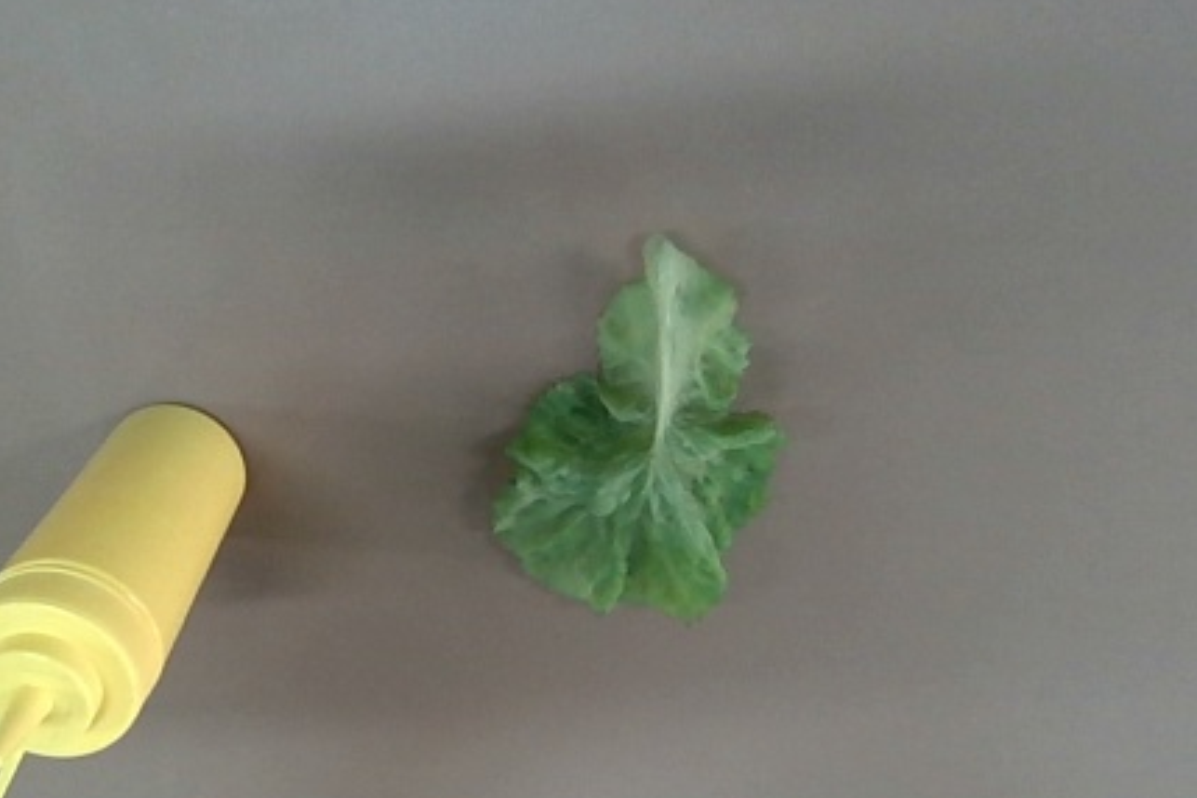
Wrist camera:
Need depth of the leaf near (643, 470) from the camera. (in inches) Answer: ~17.9 in
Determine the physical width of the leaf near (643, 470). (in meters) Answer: ~0.107 m
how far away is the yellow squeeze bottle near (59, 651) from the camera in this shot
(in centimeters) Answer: ~32.6 cm
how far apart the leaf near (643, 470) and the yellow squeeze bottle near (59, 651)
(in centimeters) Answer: ~24.5 cm
